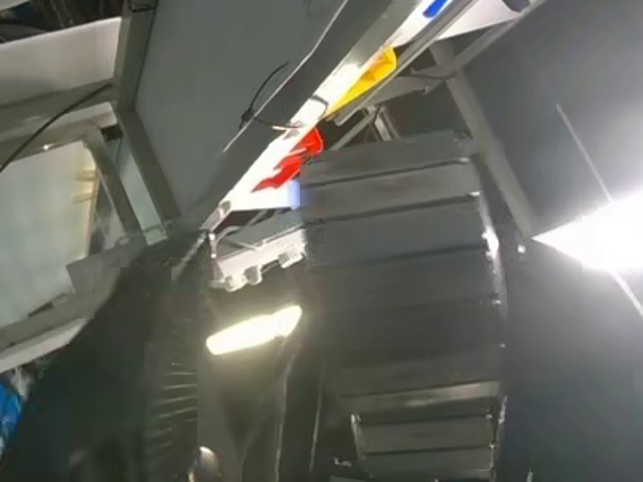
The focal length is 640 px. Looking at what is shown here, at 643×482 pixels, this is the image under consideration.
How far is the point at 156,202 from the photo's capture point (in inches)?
36.41

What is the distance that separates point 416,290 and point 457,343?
1.0 centimetres

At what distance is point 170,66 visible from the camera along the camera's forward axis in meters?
0.749

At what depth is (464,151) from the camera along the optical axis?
0.342 feet

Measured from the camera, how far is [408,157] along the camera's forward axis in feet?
0.335

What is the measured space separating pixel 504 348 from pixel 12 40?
2.911ft

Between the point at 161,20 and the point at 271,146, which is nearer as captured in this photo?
the point at 271,146

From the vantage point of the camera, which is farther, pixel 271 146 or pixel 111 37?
pixel 111 37

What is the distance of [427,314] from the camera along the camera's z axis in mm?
91

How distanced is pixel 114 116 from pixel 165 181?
20.7 centimetres

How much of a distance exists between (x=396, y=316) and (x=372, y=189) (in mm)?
20

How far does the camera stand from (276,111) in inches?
18.02

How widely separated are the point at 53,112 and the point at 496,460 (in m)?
0.989

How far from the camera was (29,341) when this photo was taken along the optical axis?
83.8 centimetres

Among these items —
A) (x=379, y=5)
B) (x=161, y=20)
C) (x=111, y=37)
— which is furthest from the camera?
(x=111, y=37)

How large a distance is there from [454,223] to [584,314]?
0.021 meters

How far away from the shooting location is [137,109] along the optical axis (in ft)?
3.129

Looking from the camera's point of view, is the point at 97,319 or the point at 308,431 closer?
the point at 97,319

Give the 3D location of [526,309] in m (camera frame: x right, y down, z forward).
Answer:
(0.027, 0.009, 0.086)

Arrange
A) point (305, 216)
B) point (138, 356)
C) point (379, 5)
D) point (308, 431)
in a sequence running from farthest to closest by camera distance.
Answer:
point (379, 5) > point (308, 431) > point (305, 216) > point (138, 356)

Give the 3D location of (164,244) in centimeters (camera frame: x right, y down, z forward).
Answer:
(-2.4, 0.0, 9.5)

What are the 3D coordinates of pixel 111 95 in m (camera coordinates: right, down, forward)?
(-0.342, -0.238, 0.996)

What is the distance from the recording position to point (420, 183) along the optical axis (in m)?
0.097
